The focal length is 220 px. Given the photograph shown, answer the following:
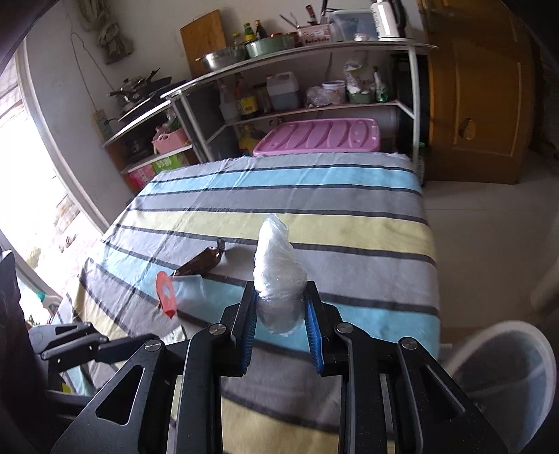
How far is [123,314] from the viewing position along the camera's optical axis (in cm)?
21.0

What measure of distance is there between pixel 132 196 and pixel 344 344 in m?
1.623

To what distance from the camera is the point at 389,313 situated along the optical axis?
143 mm

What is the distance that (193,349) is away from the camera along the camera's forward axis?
0.064 metres

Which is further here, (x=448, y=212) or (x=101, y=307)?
(x=448, y=212)

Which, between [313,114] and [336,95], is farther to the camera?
[313,114]

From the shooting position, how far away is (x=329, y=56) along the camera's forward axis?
850mm

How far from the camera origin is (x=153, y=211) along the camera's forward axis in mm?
365

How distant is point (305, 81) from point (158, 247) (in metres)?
1.166

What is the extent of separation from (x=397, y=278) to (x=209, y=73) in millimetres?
933

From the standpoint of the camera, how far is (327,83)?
0.918 metres

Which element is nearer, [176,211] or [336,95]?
[176,211]

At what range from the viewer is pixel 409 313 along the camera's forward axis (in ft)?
0.451

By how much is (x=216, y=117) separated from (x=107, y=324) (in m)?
1.156

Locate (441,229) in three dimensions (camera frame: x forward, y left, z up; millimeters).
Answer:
(727, -696, 25)

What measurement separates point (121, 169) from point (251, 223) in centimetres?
141.9

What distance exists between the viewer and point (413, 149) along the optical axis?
0.769 metres

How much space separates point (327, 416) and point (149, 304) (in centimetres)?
21.8

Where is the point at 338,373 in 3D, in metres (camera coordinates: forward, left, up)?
(0.065, -0.022, -0.051)

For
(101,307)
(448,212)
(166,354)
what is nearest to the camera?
(166,354)

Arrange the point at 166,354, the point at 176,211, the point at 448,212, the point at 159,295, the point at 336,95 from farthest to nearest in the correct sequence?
the point at 336,95 > the point at 448,212 > the point at 176,211 > the point at 159,295 > the point at 166,354

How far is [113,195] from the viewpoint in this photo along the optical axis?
111.0 centimetres

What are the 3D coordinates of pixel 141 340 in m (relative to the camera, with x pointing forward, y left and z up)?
(0.124, 0.103, -0.079)
